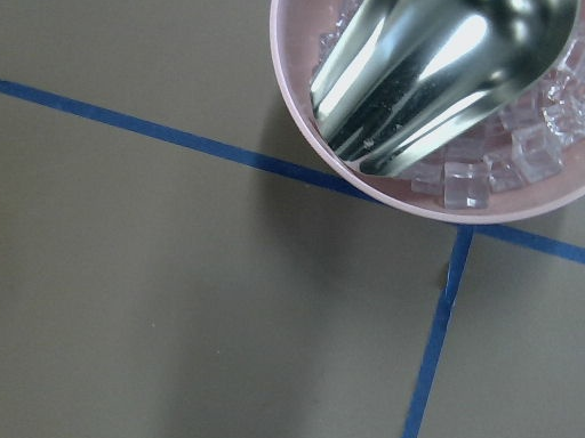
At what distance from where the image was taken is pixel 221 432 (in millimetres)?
344

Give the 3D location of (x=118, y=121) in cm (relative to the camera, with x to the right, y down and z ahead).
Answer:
(-12.0, -6.7, 36.8)

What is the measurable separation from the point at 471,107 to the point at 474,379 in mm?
174

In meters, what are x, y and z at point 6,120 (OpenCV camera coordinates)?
(-0.199, -0.069, 0.374)

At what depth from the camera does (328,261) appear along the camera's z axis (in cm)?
34.9

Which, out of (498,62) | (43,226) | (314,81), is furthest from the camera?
(43,226)

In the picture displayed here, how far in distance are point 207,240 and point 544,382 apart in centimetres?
23.7

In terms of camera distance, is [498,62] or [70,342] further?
[70,342]

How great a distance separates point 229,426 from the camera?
1.127 ft

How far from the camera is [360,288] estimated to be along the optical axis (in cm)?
34.6

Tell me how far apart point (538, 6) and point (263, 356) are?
10.17 inches

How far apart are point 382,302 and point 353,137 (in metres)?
0.115

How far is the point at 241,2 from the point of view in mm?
370

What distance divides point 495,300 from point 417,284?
51 millimetres

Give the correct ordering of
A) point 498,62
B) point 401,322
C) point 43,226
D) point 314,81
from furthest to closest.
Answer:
point 43,226 → point 401,322 → point 314,81 → point 498,62

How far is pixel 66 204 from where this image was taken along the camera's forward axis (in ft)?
1.199

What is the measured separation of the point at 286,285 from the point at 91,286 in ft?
0.427

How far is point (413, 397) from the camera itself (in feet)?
1.105

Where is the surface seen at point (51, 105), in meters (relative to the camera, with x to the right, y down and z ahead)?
(-0.167, -0.079, 0.373)

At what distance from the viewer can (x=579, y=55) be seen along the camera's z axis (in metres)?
0.295

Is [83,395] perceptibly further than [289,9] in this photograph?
Yes

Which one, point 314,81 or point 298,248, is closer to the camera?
point 314,81

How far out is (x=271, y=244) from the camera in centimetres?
35.3
